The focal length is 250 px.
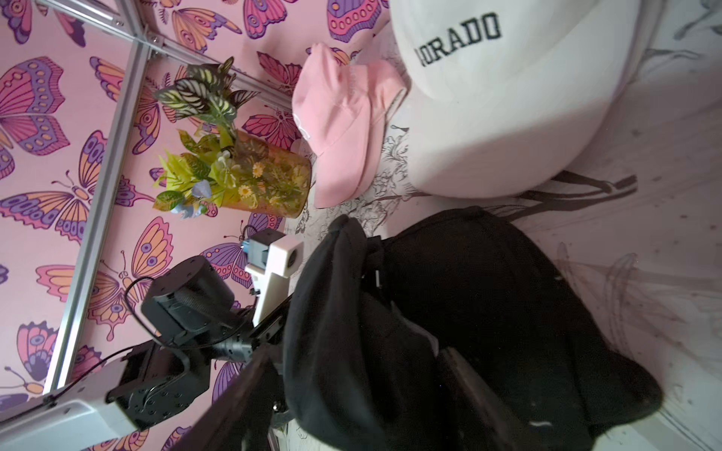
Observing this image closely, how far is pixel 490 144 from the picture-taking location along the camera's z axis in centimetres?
18.5

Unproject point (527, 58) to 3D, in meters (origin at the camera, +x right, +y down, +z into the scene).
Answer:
(0.111, -0.097, 0.162)

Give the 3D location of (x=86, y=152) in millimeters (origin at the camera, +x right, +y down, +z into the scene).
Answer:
(-583, -139, 550)

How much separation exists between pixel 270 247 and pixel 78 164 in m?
0.616

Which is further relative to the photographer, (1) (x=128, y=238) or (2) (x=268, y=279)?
(1) (x=128, y=238)

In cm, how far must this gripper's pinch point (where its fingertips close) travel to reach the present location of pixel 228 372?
78.3

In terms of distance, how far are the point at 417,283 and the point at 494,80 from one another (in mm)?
145

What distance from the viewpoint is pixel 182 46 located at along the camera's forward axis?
1.998 feet

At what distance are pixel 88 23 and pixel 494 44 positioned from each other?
0.820m

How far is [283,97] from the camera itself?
2.382ft

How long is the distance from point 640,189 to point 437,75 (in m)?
0.141

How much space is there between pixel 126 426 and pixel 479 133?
42.7 centimetres

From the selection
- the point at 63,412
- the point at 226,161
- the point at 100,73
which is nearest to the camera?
the point at 63,412

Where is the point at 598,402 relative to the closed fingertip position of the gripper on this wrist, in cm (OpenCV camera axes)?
(10.2, 2.0, 1.1)

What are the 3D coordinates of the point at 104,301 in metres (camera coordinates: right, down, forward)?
(-0.563, 0.168, 0.569)

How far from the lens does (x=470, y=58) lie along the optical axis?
0.175 meters

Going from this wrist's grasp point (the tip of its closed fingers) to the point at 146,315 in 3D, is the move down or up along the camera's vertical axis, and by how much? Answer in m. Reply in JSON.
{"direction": "down", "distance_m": 0.038}

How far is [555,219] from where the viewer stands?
165 mm

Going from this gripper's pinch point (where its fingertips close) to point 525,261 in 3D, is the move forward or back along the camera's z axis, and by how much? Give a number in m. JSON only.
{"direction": "forward", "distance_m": 0.046}

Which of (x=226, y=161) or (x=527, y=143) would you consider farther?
(x=226, y=161)

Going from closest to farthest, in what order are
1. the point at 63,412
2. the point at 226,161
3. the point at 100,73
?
the point at 63,412
the point at 226,161
the point at 100,73

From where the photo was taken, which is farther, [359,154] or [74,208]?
[74,208]

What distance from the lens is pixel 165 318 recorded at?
0.258 m

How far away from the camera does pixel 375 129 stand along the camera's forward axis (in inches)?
13.58

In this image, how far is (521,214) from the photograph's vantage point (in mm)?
183

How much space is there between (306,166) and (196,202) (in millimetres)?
235

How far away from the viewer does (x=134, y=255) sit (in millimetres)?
595
